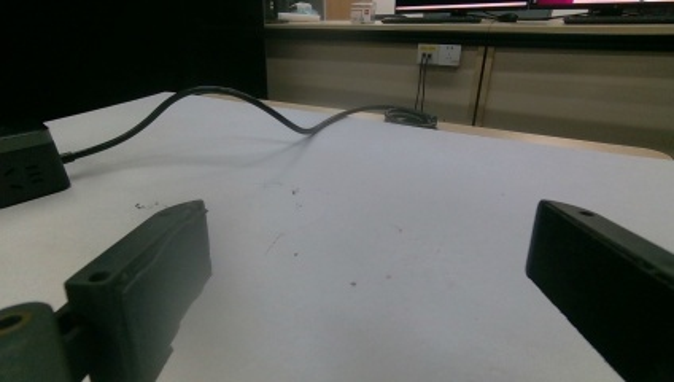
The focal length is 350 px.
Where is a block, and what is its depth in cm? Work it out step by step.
Position in the image: (27, 167)
Opposite edges: (18, 134), (35, 197)
Span in the image = √((35 − 18)² + (197 − 134)²) = 65 px
True span ≈ 5.4 cm
Distance = focal length × true span / span in the image = 350 × 5.4 / 65 = 29.1 cm
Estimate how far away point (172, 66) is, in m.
1.310
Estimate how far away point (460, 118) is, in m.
1.509
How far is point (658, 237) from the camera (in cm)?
23.4
